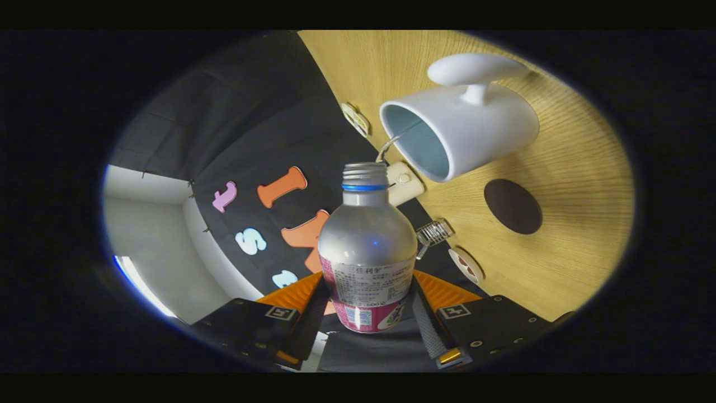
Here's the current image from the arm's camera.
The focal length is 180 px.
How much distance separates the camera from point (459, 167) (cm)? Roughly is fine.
approx. 9 cm
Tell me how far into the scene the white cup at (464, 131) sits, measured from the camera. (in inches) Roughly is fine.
approx. 3 in
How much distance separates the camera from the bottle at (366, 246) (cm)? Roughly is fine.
approx. 9 cm
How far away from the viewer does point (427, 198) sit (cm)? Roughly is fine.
approx. 49 cm
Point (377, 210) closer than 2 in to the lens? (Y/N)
N
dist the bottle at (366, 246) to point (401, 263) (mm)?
approx. 25 mm
